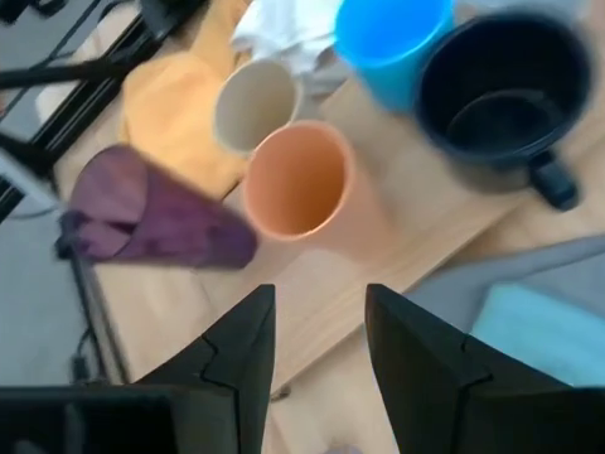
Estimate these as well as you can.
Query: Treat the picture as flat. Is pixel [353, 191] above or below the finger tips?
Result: above
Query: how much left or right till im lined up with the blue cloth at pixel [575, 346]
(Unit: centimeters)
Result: right 19.9 centimeters
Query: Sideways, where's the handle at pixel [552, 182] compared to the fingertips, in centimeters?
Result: right 14.7 centimeters
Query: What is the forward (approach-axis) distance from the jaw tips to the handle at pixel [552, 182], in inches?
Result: approximately 5.6 inches
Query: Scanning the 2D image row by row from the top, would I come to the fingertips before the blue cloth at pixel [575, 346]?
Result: yes
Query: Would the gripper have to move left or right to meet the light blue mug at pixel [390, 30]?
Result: right
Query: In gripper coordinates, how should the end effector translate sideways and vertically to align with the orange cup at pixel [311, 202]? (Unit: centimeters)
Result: right 0.7 centimeters, down 3.3 centimeters
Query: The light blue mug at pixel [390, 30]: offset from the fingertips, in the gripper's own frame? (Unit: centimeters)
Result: right 7.0 centimeters, up 8.9 centimeters, forward 26.2 centimeters
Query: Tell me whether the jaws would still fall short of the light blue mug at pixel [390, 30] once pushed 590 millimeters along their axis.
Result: no
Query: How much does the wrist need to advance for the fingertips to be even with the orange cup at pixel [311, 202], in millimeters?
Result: approximately 199 millimeters
